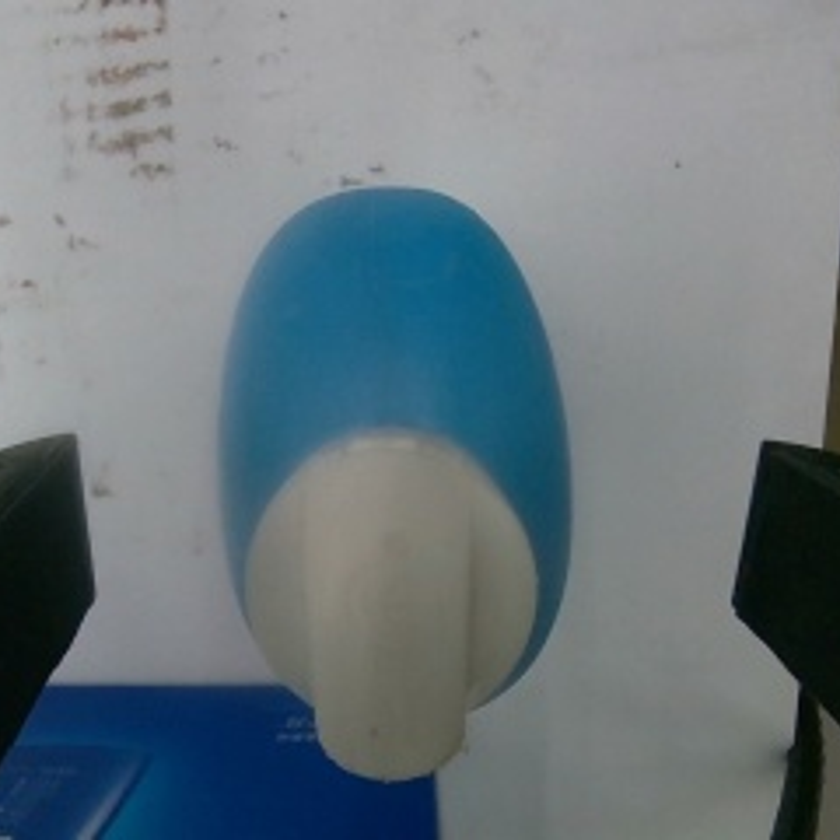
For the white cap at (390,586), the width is 3.2 cm.
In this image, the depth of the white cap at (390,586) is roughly 7.8 cm.
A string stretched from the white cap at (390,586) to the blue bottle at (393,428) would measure 2.1 cm.
